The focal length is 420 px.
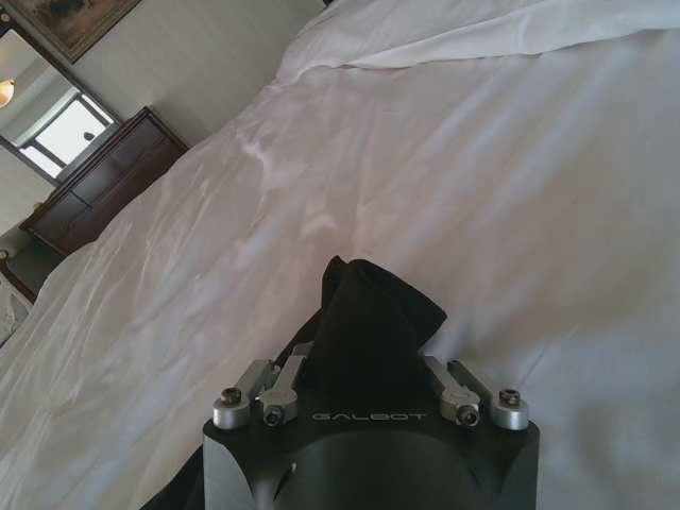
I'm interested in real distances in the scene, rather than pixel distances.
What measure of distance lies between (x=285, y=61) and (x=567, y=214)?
1308 mm

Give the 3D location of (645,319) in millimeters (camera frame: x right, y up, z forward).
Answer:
(123, -24, 164)

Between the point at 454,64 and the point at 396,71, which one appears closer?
the point at 454,64

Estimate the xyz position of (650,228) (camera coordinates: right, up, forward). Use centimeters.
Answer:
(14.1, 1.3, 18.5)

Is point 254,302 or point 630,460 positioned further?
point 254,302

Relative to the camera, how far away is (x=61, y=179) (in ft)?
10.057

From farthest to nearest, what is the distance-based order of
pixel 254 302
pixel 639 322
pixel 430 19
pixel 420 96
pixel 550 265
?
pixel 430 19, pixel 420 96, pixel 254 302, pixel 550 265, pixel 639 322

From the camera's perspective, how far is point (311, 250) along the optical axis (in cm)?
37.7

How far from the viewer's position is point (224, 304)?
412mm

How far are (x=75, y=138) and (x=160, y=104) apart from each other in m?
0.658

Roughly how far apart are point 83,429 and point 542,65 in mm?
515

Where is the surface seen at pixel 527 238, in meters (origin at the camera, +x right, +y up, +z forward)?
(0.104, 0.011, 0.226)

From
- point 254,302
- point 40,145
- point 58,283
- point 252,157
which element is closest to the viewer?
point 254,302

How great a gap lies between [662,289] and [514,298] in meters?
0.060

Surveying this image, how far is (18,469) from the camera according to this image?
411 mm

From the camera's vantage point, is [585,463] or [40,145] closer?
[585,463]

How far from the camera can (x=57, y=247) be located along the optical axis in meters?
2.852

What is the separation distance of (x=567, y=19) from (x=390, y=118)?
0.178 metres

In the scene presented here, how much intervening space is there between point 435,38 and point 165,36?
3.221 meters

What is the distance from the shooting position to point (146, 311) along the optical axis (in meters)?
0.533

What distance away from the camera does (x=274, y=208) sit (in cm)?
49.4

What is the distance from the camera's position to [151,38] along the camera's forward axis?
3.006m

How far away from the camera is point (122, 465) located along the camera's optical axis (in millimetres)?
327
